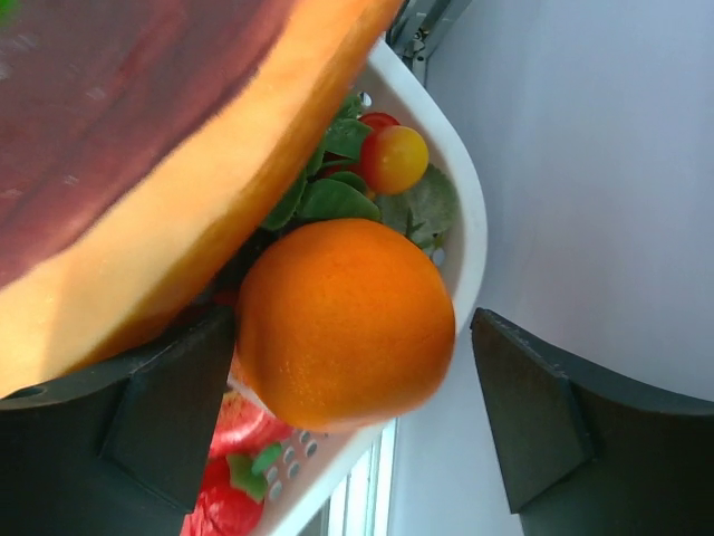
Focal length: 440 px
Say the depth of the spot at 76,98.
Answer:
The spot at 76,98 sits 103 mm from the camera.
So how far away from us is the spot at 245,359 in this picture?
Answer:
From the lens, the spot at 245,359 is about 138 mm away.
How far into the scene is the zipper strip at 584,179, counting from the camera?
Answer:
I don't see the zipper strip anywhere in the frame.
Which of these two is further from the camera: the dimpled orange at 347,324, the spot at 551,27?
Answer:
Out of the dimpled orange at 347,324 and the spot at 551,27, the one further from the camera is the spot at 551,27.
